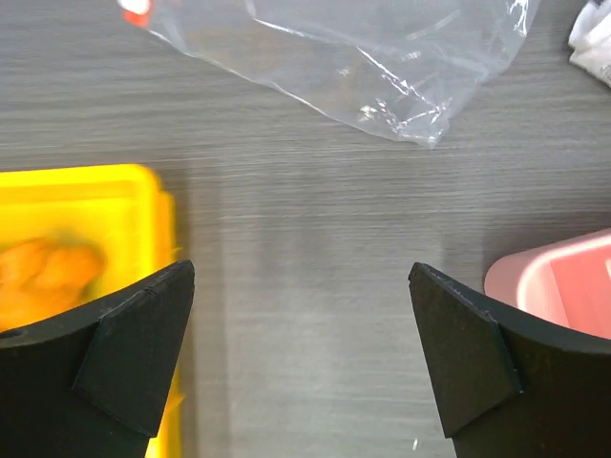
[request] Distance from the bag at <382, 57> to point <363, 331>? I need it in inches. Just the number.
[reply] 9.0
[request] What depth does the camera see the bag at <382, 57> at? I need it in inches. Just the number.
[reply] 12.3
[request] i need the depth for point <363, 331>
I need it in inches. Just the number.
[reply] 12.1
[request] Can you tell how far point <278, 56> is from the camera? I need it in inches. Just the number.
[reply] 12.6
[request] Between point <278, 56> and point <74, 314>, what's the distance? I need it in inches. Just the number.
[reply] 11.3
[request] distance camera point <536, 348>
I need it in inches. Just the number.
[reply] 2.7
[request] Which has the larger distance to the camera, point <203, 193> or point <453, 331>?
[reply] point <203, 193>
[request] Depth-wise, which is further back, point <162, 374> or point <74, 314>?
[reply] point <162, 374>
